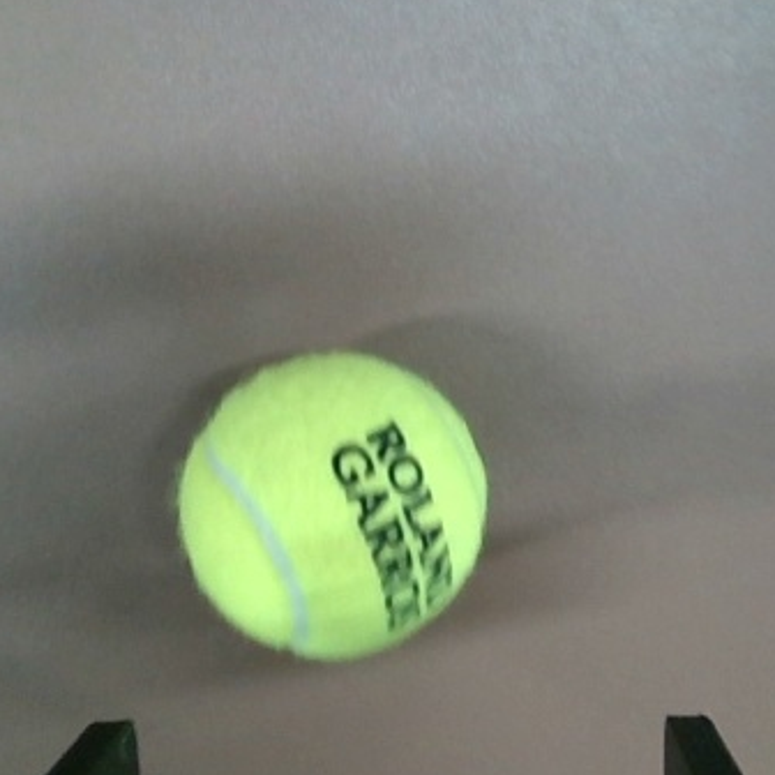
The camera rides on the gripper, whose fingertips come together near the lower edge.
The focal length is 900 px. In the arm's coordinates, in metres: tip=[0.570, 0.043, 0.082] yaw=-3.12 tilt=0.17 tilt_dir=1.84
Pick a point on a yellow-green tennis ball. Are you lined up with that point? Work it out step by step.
Yellow-green tennis ball: at (330, 480)
Where the gripper would land: (404, 650)
Offset right in the image ≈ -0.014 m
Offset up in the image ≈ 0.040 m
Image right, in the arm's axes = (cos(yaw), sin(yaw)) = (cos(-3.12), sin(-3.12)) = (-1.000, -0.022)
Image up, in the arm's axes = (-sin(yaw), cos(yaw)) = (0.022, -1.000)
Move = offset right × image right + offset up × image up = -0.014 × (-1.000, -0.022) + 0.040 × (0.022, -1.000) = (0.015, -0.040) m
New position = tip + move = (0.570, 0.043) + (0.015, -0.040) = (0.585, 0.003) m
Length of the move = √(0.015² + (-0.040)²) = 0.043 m
Lined up (within 0.02 m)? 0.043 ≥ 0.02, so no
